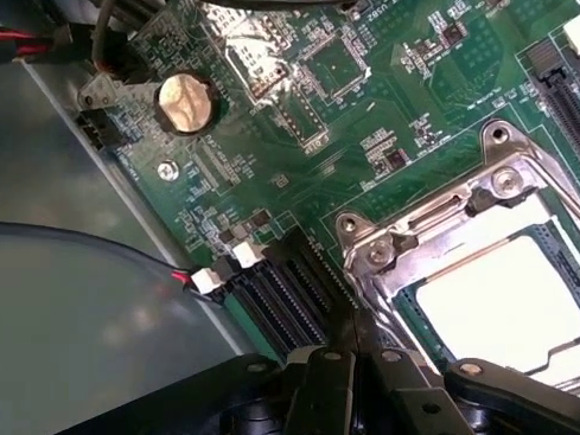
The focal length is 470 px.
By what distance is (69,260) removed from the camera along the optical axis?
0.148m

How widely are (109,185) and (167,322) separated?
0.183 feet

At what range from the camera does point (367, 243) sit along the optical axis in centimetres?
15.8

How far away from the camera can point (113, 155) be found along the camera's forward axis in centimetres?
18.3

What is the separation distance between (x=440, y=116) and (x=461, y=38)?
2.4 cm

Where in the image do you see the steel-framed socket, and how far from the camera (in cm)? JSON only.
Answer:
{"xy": [495, 185], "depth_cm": 13.6}

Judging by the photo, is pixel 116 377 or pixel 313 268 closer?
pixel 116 377

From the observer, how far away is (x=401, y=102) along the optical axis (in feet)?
0.470

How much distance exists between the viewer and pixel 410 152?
0.148 meters

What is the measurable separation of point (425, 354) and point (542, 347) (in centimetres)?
3.9

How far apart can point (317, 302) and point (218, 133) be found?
0.233 feet

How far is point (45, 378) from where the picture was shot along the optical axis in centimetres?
12.5

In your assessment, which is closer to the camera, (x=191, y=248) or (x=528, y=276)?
(x=528, y=276)

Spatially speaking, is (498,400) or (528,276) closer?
(498,400)

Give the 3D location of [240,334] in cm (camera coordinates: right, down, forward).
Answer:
(-2.0, 4.7, 18.9)

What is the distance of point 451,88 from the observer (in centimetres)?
13.7

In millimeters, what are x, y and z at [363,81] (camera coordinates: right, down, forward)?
(23, -43, 145)

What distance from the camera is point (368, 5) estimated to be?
137 millimetres
